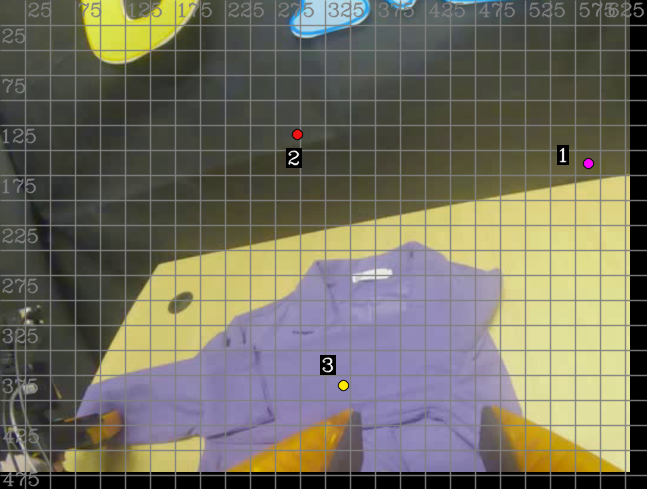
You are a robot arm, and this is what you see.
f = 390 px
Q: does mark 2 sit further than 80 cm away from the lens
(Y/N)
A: N.
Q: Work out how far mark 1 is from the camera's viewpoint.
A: 52.0 cm.
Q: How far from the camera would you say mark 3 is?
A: 37.9 cm.
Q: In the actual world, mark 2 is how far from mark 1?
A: 49.8 cm.
